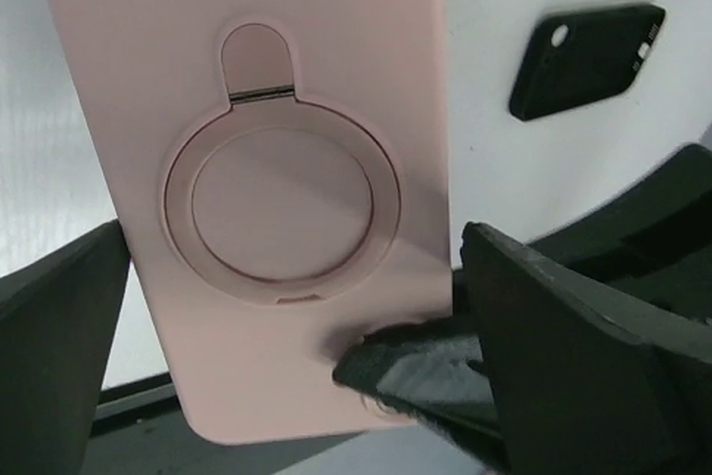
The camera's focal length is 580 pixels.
Would you say the pink phone case near x=255, y=55 is less than 10 cm from the gripper's fingertips?
Yes
